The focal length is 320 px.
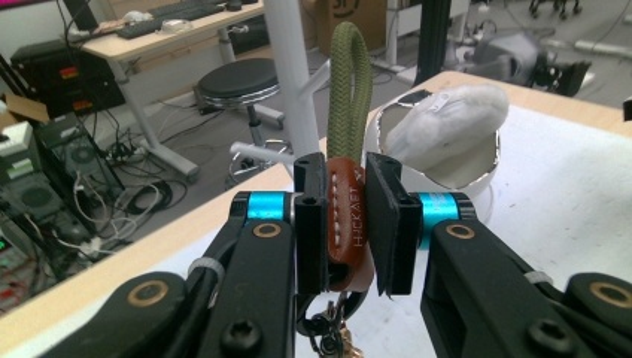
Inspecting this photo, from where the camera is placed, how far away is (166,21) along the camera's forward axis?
3.958 ft

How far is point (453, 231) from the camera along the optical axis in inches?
2.94

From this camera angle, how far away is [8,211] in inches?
43.30

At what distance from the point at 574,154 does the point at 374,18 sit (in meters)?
2.387

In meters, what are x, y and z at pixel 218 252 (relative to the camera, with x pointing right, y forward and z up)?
(-0.022, 0.074, -0.017)

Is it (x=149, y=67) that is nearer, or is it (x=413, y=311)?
(x=413, y=311)

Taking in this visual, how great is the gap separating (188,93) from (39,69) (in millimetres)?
873

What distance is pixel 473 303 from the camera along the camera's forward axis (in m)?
0.055

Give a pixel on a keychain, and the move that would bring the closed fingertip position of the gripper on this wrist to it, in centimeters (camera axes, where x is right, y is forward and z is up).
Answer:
[346,217], offset (0.0, -1.6, -0.4)

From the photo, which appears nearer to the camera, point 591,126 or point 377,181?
point 377,181

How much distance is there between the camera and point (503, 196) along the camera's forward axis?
0.371 m

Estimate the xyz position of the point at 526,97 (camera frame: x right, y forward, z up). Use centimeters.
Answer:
(37.1, 56.5, 14.3)

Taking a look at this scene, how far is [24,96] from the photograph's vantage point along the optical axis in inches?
81.33

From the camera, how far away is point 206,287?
0.065 meters

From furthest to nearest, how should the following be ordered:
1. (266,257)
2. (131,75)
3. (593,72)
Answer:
(593,72) → (131,75) → (266,257)

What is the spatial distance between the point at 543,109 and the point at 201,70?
1.630 metres

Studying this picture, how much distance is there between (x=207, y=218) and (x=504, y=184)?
0.364 metres

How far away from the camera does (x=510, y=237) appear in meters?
0.326
